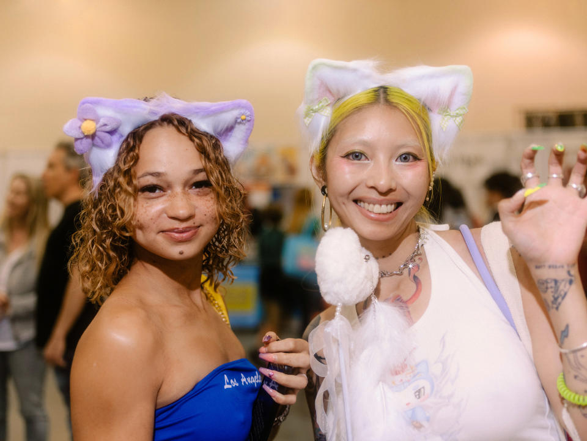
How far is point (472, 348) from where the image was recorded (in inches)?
51.4

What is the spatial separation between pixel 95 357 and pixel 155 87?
4111mm

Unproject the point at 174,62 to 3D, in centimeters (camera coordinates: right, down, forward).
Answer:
(-112, -148, 491)

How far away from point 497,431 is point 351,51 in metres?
4.05

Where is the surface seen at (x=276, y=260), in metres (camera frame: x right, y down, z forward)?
(-0.14, 0.34, 4.43)

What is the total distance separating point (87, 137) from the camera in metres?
1.47

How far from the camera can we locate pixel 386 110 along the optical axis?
4.58 ft

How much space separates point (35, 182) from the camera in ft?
11.2

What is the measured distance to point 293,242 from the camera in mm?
4277

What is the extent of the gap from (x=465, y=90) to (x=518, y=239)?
1.50 feet

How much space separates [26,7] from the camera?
4.86 meters

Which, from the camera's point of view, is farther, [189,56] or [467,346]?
[189,56]

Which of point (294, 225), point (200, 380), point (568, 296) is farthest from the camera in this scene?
point (294, 225)

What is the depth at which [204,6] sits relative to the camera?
485cm

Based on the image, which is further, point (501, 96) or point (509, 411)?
point (501, 96)

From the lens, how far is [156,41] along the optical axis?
4.88m

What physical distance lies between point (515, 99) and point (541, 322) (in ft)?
13.2

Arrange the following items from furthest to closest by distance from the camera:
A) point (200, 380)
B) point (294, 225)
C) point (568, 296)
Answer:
1. point (294, 225)
2. point (200, 380)
3. point (568, 296)

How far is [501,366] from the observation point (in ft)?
4.18

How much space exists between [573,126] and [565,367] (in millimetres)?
4117

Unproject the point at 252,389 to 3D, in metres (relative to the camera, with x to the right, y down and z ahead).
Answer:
(-0.12, 0.49, 1.54)

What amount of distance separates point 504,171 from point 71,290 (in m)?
3.05

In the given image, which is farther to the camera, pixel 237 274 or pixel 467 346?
pixel 237 274
